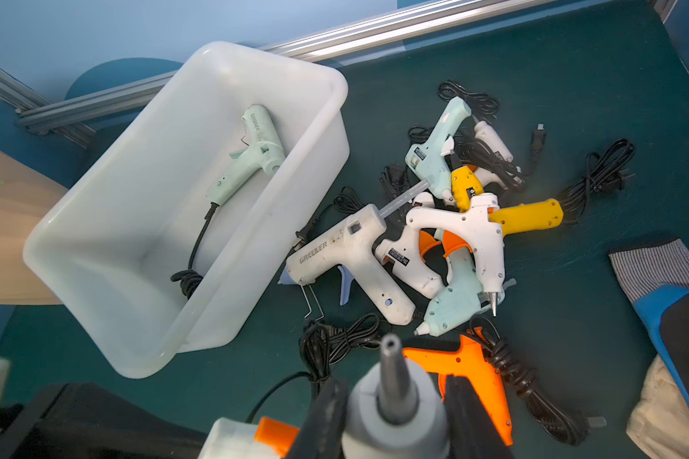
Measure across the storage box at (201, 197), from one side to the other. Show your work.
True span ≈ 30.4 cm
Edges: (126, 129), (278, 267)
Span in the image = √((278 − 126)² + (267 − 129)²) = 205 px
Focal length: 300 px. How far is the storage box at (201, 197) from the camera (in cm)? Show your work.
Depth = focal length × true span ÷ span in the image = 300 × 30.4 ÷ 205 = 44.5 cm
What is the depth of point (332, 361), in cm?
36.9
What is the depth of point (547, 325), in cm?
33.6
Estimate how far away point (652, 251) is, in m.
0.327
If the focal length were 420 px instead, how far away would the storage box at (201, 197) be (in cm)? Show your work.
Depth = focal length × true span ÷ span in the image = 420 × 30.4 ÷ 205 = 62.3 cm
